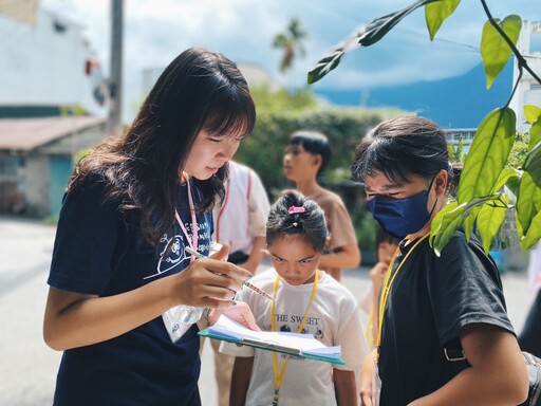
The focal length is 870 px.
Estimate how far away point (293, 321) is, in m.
1.97
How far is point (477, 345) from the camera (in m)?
1.33
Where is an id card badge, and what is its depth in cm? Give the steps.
Position in the image: (174, 325)
Endpoints: (168, 310), (180, 338)
Span in pixels = √((180 − 168)² + (338 − 310)²) = 30 px
Physical span ≈ 5.6 cm
Distance = focal length × physical span ÷ span in pixels = 870 × 5.6 ÷ 30 = 162.4 cm
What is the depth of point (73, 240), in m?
1.43
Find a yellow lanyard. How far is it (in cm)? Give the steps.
Position in the image: (388, 288)
Endpoints: (377, 352), (429, 233)
Span in pixels = √((429 − 377)² + (352 − 233)²) = 130 px
Physical span ≈ 24.1 cm
Distance = focal length × physical span ÷ span in pixels = 870 × 24.1 ÷ 130 = 161.3 cm
